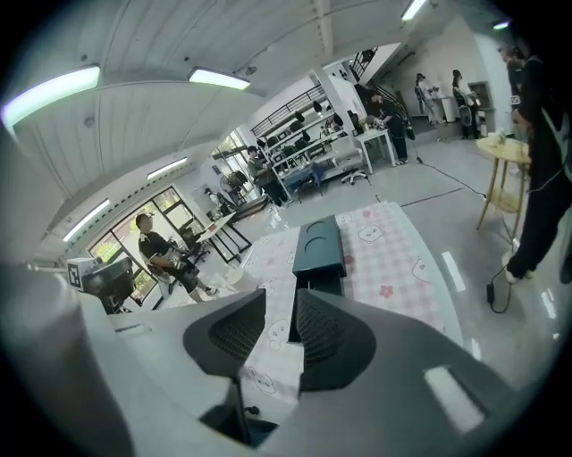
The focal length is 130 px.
The range offset of the spot at pixel (x=167, y=298) beyond the container at (x=317, y=243) is 2.6 meters.
Checking the spot at pixel (x=400, y=220) against the spot at pixel (x=378, y=131), the one with less depth is the spot at pixel (x=400, y=220).
Between the spot at pixel (x=305, y=236) and the spot at pixel (x=188, y=137), the lens is nearest to the spot at pixel (x=305, y=236).
In this image, the depth of the spot at pixel (x=353, y=196) is roughly 2.1 meters.
Seen from the camera, the spot at pixel (x=303, y=189) lies at a depth of 3.6 meters.
